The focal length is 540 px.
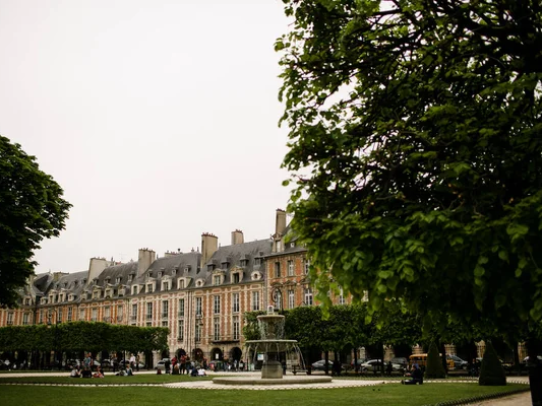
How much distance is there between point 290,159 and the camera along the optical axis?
26.4 ft

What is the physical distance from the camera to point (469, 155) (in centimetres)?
687

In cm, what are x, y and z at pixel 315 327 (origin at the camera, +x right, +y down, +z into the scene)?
(370, 1031, 4452)

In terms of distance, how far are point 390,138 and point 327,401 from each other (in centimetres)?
1063

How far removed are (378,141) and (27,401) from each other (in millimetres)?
13304

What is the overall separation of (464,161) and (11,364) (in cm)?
6424

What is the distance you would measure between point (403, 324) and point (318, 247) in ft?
114

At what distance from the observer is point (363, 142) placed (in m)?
8.24

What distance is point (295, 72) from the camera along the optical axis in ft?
28.2

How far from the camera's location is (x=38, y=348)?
56.0 metres

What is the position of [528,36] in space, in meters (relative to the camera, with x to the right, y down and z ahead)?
(3.59, -2.33, 7.58)

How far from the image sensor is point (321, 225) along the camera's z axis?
724cm

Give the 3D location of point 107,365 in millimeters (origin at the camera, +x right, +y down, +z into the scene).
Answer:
(-18304, 18249, 59517)

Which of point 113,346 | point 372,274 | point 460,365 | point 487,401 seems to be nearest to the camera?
point 372,274

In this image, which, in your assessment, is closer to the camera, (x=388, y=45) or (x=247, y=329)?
(x=388, y=45)

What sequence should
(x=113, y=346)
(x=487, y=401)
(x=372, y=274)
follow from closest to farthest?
(x=372, y=274) → (x=487, y=401) → (x=113, y=346)

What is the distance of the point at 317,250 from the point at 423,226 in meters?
1.50

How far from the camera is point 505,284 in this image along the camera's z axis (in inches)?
247

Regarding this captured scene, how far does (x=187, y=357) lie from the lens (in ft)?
206

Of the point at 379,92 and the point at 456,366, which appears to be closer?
the point at 379,92

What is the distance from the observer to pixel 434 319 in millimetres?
7762

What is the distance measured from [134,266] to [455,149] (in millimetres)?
72913

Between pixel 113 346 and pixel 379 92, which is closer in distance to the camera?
pixel 379 92
